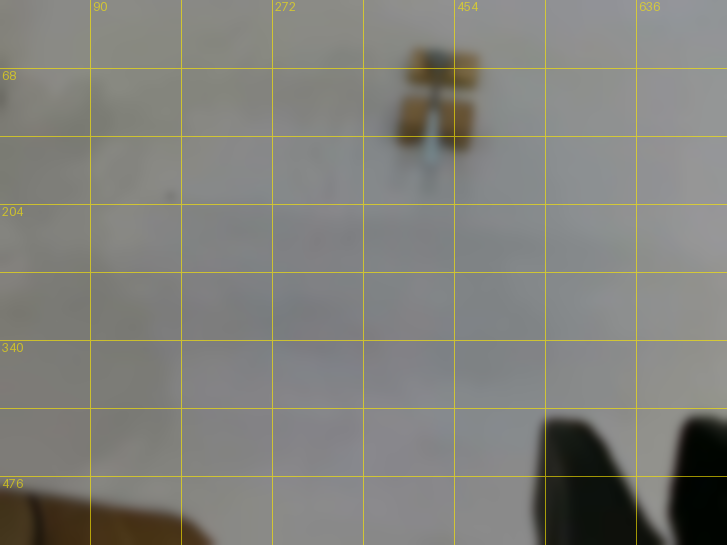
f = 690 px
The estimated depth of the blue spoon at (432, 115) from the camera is 22 inches.
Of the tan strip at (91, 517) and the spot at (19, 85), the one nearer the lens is the tan strip at (91, 517).
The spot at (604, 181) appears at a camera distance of 22 inches.
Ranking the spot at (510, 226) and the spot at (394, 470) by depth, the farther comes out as the spot at (510, 226).
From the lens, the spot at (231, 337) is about 20 inches away.
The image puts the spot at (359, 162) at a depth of 23 inches.
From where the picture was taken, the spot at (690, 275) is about 21 inches away.
